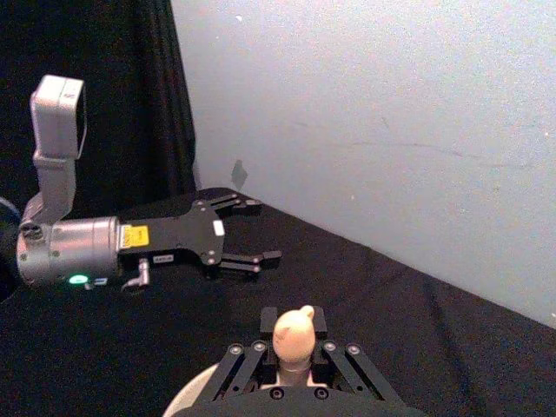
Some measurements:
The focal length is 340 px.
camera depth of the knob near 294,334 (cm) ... 12.8
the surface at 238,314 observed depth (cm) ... 42.4
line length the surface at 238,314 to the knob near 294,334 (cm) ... 31.3
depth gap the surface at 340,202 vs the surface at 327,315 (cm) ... 17.4
